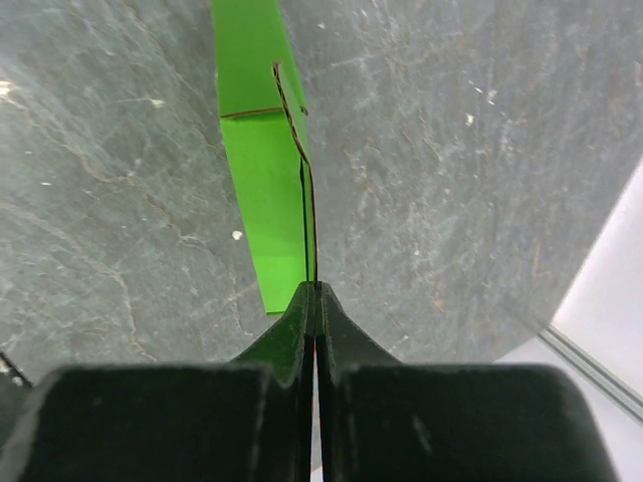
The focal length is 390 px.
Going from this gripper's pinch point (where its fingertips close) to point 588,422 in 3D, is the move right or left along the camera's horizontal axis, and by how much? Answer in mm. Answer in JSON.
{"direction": "right", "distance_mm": 24}

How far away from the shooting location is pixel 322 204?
28.4 cm

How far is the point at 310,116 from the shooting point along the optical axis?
0.240m

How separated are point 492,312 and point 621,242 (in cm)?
24.5

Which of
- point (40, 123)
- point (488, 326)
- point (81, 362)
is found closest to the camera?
point (40, 123)

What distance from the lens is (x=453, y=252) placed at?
41.4 centimetres

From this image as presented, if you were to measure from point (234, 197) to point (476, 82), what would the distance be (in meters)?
0.198

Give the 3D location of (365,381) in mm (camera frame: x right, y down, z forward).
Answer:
(4, 14, 38)

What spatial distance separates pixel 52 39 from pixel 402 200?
24.8 cm

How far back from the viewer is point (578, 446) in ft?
0.097

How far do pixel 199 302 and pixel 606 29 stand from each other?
402 mm

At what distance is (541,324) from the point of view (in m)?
0.720

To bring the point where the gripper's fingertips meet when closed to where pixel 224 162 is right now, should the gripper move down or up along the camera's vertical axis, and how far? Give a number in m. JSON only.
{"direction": "up", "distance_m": 0.064}

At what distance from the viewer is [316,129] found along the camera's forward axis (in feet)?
0.809

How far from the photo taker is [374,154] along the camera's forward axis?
0.282m

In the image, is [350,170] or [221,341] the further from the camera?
[221,341]

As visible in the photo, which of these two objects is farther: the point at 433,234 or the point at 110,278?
the point at 433,234

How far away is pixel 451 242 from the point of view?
401 mm

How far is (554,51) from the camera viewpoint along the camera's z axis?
0.314 meters

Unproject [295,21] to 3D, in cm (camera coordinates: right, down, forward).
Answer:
(-1.2, -11.5, 20.3)

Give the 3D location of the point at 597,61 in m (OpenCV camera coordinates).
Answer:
(0.249, -0.162, 0.349)

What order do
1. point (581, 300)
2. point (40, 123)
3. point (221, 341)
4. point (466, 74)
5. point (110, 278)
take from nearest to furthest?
point (40, 123) < point (110, 278) < point (466, 74) < point (221, 341) < point (581, 300)

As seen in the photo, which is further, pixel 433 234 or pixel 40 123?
pixel 433 234

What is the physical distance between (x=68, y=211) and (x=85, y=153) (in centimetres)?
3.4

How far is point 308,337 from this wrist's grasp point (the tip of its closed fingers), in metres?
0.053

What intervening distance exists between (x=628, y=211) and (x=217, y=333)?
61.7 cm

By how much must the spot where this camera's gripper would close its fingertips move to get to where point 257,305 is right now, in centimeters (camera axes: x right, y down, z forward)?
(-4.7, 3.3, 16.3)
